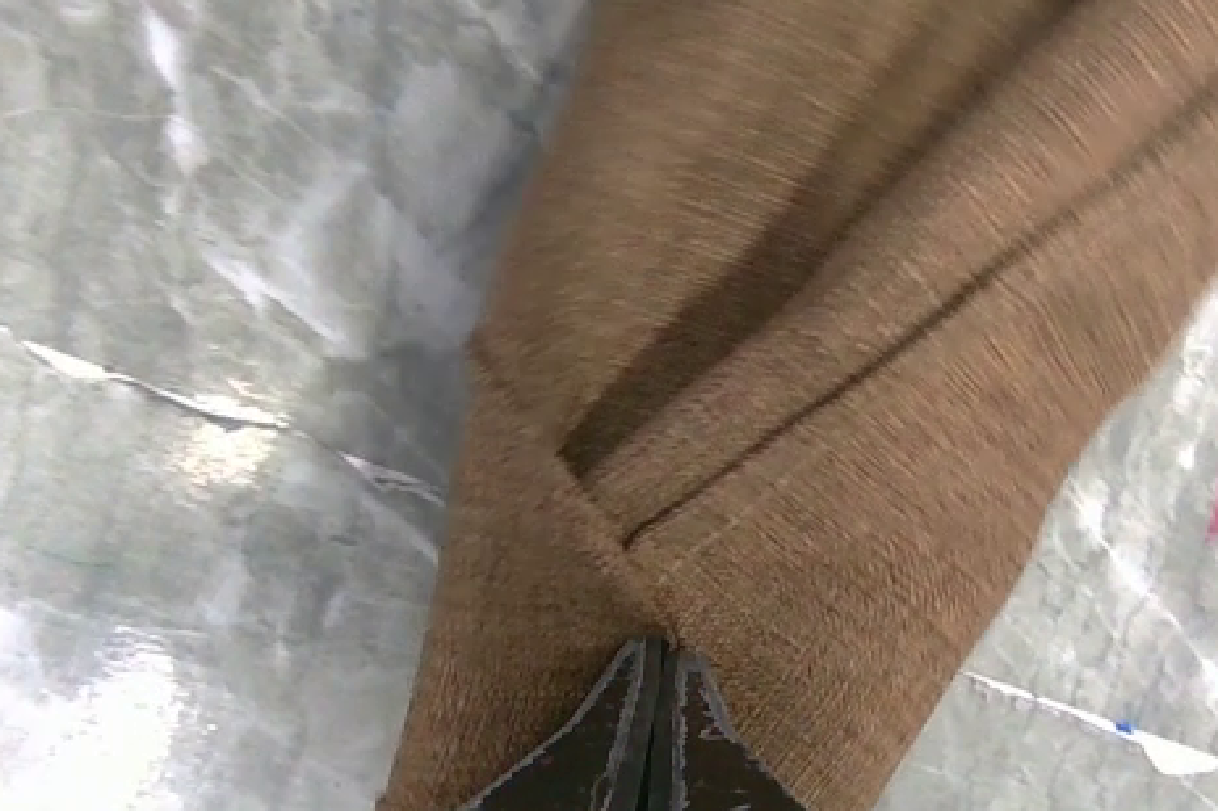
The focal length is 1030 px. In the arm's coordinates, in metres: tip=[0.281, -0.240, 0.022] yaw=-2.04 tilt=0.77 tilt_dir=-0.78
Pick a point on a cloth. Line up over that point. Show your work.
Cloth: at (888, 190)
Going straight down, the gripper lands at: (647, 651)
Error right in the picture ~ 0.034 m
Error up in the picture ~ 0.070 m
Picture right, in the arm's axes = (cos(yaw), sin(yaw)) = (cos(-2.04), sin(-2.04)) = (-0.452, -0.892)
Picture up, in the arm's axes = (-sin(yaw), cos(yaw)) = (0.892, -0.452)
Move = error right * picture right + error up * picture up = 0.034 * (-0.452, -0.892) + 0.070 * (0.892, -0.452) = (0.047, -0.062) m
New position = tip + move = (0.281, -0.240) + (0.047, -0.062) = (0.328, -0.302) m
Distance to move = sqrt(0.047**2 + (-0.062)**2) = 0.078 m
Already lined up (within 0.02 m)? 0.078 >= 0.02, so no
